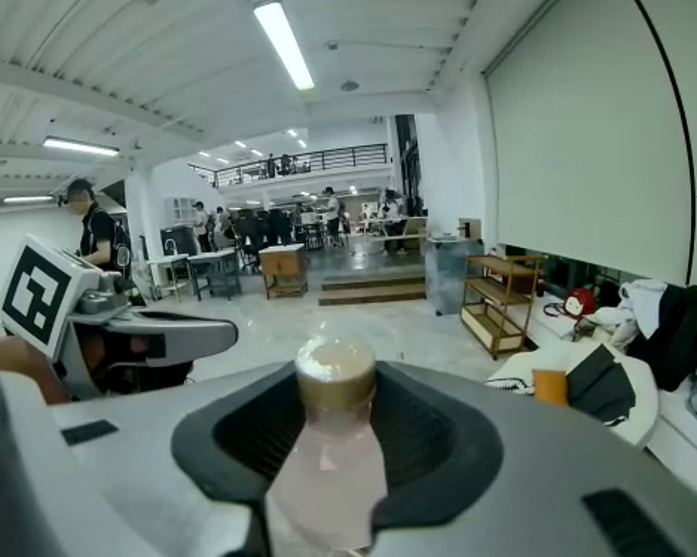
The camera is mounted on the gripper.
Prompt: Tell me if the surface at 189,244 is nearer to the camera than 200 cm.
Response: No

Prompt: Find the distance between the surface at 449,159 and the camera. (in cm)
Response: 260 cm

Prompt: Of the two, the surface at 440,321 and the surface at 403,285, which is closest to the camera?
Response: The surface at 440,321

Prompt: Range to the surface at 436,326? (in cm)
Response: 216 cm

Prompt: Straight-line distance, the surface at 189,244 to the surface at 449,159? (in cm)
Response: 478 cm

